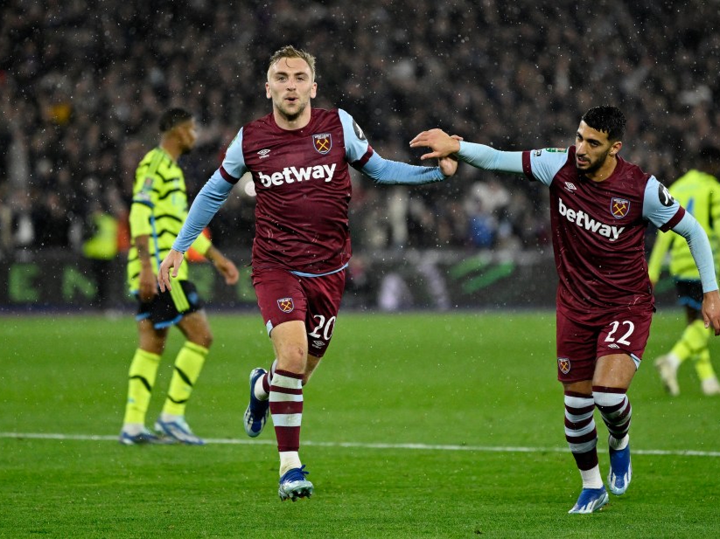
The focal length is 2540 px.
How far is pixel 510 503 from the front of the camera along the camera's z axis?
13291 mm

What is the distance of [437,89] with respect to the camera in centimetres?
5600

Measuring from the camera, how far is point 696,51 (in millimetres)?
60083

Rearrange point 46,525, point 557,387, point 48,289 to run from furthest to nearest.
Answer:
point 48,289 → point 557,387 → point 46,525

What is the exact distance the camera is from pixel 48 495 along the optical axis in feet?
45.5

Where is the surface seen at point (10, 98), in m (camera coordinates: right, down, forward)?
(-7.48, -3.67, 54.39)

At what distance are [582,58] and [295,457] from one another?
152 feet

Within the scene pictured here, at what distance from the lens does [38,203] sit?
49.2 metres

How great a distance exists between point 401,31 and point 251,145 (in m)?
45.1

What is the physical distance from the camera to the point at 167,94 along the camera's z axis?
5465 centimetres

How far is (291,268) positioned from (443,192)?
3903cm

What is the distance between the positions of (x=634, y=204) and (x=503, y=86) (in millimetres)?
43991

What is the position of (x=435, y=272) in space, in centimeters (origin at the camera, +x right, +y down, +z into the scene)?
(144, 5, 4879)

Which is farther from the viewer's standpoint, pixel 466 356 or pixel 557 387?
pixel 466 356

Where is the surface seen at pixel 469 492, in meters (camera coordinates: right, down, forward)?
(0.60, 1.23, 14.04)

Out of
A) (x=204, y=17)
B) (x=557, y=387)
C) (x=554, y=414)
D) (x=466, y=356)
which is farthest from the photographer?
(x=204, y=17)

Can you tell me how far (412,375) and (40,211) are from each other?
21.4m

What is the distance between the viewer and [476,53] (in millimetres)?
58538

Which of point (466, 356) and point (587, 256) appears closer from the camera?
point (587, 256)

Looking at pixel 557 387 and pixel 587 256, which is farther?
pixel 557 387

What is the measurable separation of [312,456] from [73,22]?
42.4m

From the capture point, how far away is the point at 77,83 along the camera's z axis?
55734 mm

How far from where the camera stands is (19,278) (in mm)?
47515
